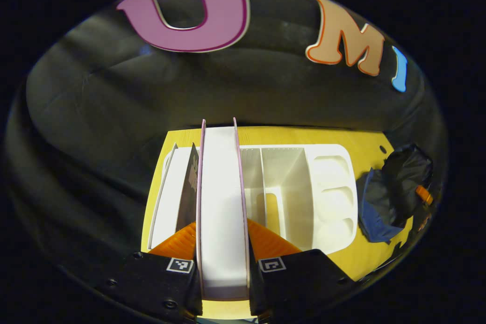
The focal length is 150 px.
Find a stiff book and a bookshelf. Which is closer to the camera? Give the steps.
Stiff book: pixel (222, 198), depth ≈ 12.4 cm
Bookshelf: pixel (327, 193), depth ≈ 22.3 cm
Depths: 12.4 < 22.3
Closer: stiff book
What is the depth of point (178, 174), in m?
0.172
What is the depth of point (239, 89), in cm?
33.2
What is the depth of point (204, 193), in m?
0.126
